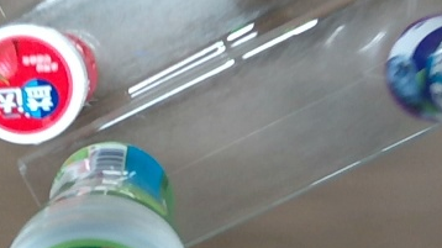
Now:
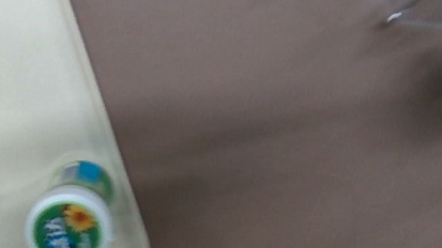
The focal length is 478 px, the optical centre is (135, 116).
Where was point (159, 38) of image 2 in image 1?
out of view
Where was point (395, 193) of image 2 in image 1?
[25, 199]
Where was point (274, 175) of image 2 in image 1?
out of view
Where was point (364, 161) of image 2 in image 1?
out of view
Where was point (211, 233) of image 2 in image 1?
out of view
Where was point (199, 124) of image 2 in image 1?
out of view
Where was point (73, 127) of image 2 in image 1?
out of view
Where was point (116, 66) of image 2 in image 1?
out of view
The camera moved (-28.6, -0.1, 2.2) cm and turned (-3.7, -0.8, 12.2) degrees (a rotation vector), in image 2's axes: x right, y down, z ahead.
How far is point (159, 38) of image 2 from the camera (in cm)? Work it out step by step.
Match in image 1: out of view, so can't triangulate
Estimated depth: about 36.4 cm
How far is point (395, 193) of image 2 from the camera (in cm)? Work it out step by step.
Match in image 1: (25, 199)
Lens distortion: small
Corrected for the turn = (25, 199) rotated by (3.7, 0.8, -12.2) degrees = (50, 188)
Shift in x = 50 - 395 = -345 px
Pixels from centre = 50 - 135 = -85 px
Depth = (focal length * move right - pixels from centre * move ahead) / shift = (478 * (-28.6) - (-85) * 2.2) / (-345) = (-13670.8 - (-187)) / (-345) = -13483.8 / (-345) = 39.1 cm
